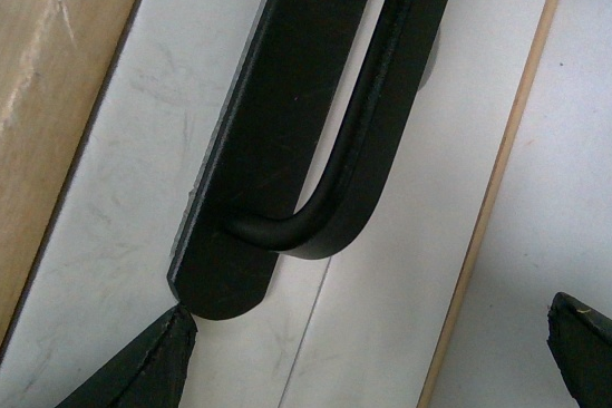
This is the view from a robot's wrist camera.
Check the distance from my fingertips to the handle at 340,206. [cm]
3.0 cm
